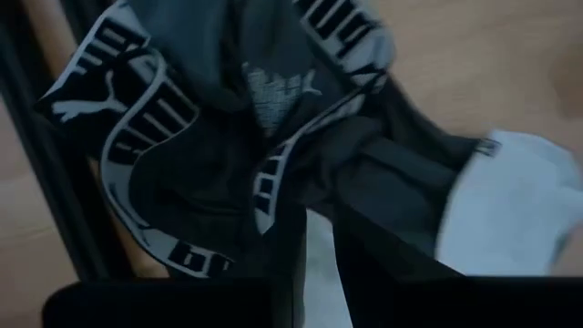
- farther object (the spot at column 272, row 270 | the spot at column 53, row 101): The spot at column 53, row 101.
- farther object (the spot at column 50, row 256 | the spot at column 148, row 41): The spot at column 50, row 256.
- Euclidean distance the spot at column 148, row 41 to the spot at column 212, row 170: 3 inches.
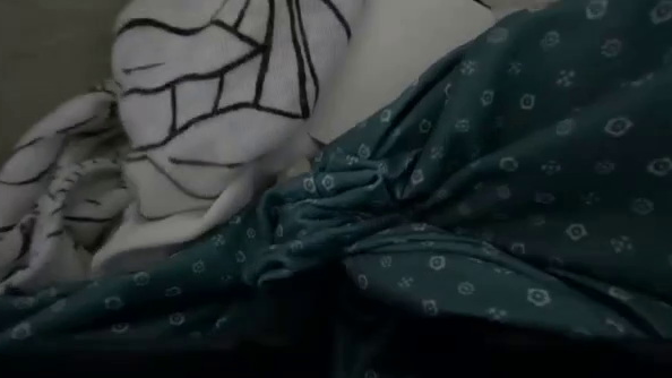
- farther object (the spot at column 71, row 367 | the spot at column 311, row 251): The spot at column 311, row 251.
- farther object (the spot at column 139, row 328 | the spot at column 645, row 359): The spot at column 139, row 328.
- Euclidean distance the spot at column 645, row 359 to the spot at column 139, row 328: 4 inches.
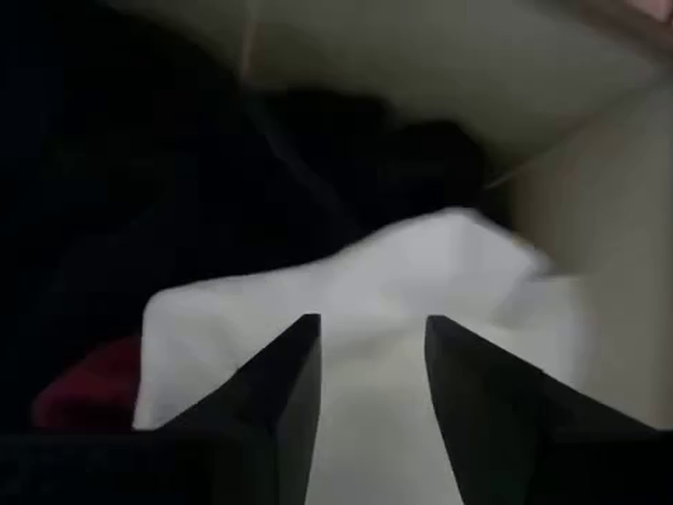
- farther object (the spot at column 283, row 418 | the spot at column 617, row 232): The spot at column 617, row 232.
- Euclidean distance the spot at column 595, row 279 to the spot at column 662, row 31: 3 inches.
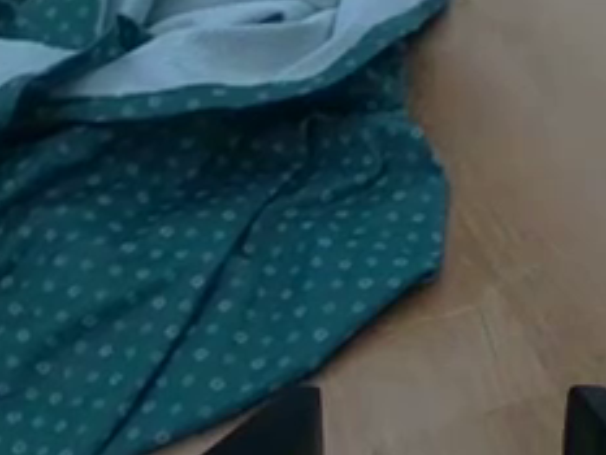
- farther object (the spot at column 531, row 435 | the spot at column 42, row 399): The spot at column 42, row 399.
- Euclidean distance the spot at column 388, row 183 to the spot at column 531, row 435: 4 inches.
